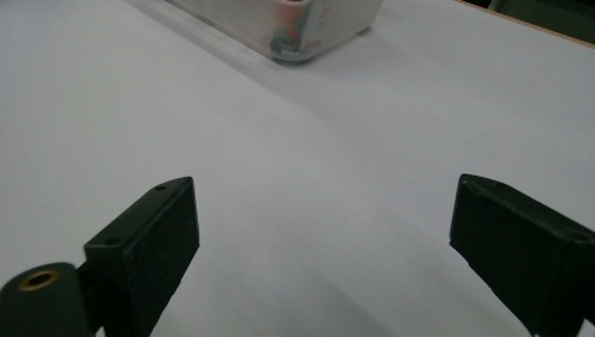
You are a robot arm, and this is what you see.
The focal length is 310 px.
From the viewpoint of this photo, the tray at pixel (309, 31) is 0.221 m away.
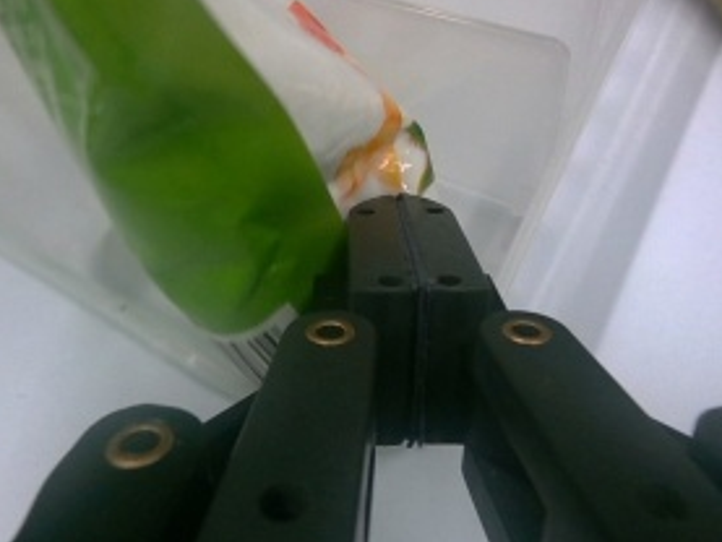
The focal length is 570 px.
From the viewpoint of this photo, pixel (694, 42) is 0.193 m away.
